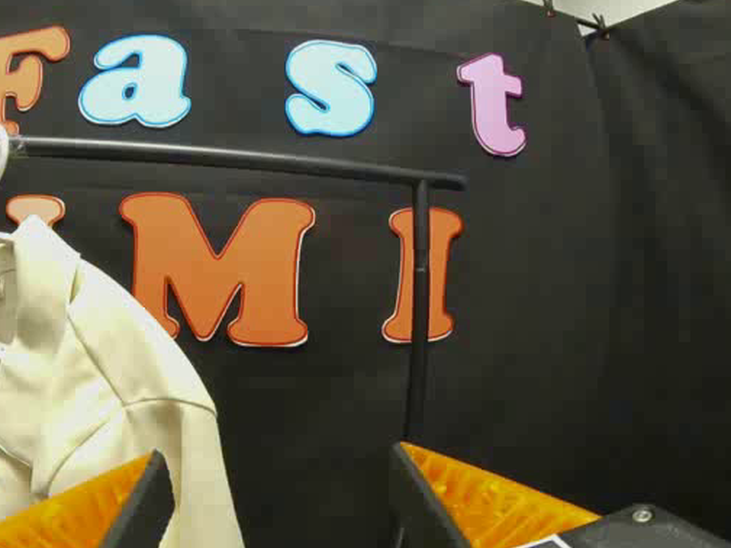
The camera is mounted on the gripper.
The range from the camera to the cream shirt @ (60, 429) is 21cm.
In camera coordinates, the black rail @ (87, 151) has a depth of 31cm.
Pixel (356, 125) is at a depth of 96cm.
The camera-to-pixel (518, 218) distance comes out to 112cm.
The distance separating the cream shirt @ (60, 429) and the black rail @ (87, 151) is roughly 25cm.
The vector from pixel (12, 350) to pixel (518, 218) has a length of 110cm.
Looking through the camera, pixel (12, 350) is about 24cm away.
